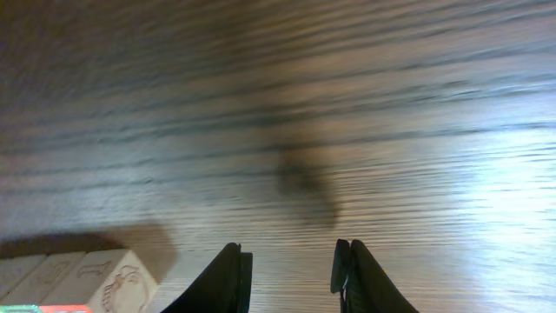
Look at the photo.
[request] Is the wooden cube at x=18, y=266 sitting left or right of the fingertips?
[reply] From what I can see, left.
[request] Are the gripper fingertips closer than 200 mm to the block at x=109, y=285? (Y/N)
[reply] Y
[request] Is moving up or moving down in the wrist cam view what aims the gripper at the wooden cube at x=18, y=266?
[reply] Direction: down.
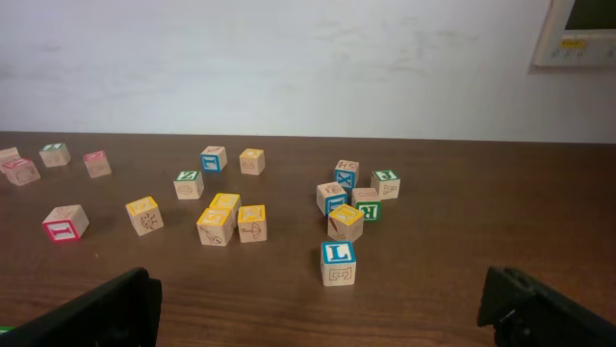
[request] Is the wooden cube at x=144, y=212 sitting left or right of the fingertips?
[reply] From what I can see, left.
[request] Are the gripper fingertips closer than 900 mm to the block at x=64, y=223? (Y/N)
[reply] Y
